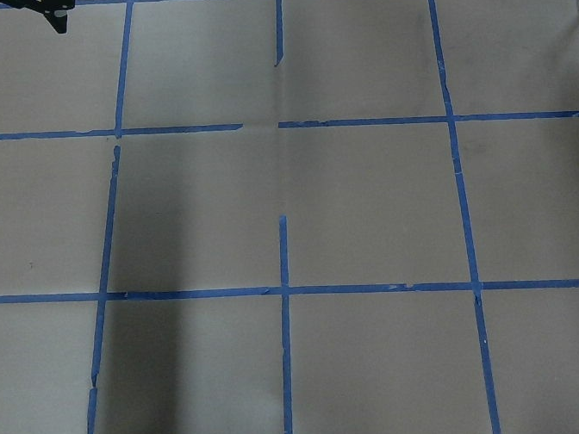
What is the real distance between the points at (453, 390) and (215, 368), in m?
0.29
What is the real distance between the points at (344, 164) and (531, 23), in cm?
37.5
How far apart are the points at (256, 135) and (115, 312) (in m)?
0.31
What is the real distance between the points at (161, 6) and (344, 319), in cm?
56.5
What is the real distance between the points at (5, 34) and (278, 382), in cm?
68.9
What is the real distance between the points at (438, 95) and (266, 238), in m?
0.33
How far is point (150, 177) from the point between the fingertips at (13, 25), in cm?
34.8
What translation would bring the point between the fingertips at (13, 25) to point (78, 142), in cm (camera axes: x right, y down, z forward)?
-4.3, 11.4, 33.2
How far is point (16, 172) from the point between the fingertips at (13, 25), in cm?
37.1
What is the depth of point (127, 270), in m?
0.81
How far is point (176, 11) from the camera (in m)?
0.98
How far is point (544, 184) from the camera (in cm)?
82.9
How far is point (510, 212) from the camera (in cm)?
81.3
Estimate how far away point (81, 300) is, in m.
0.80
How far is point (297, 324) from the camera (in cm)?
76.8
